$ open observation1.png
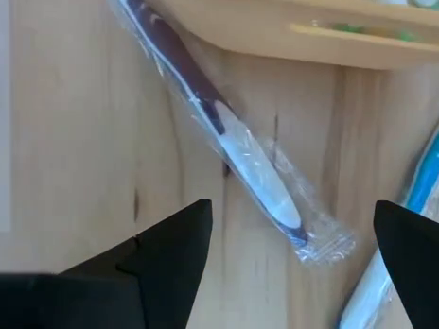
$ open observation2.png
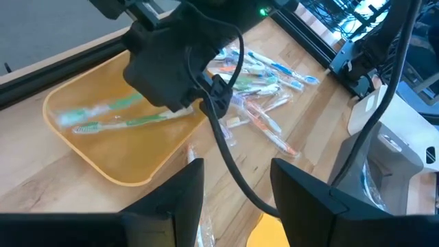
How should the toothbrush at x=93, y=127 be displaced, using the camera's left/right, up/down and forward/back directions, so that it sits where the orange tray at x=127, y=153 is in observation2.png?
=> Right: 0.032 meters, down: 0.038 meters and forward: 0.029 meters
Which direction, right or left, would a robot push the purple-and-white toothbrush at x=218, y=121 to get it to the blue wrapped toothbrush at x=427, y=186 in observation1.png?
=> Right
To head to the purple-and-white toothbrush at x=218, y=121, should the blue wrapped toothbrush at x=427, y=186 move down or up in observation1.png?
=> Up
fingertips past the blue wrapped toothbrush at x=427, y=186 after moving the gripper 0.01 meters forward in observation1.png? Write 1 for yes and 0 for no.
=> 0
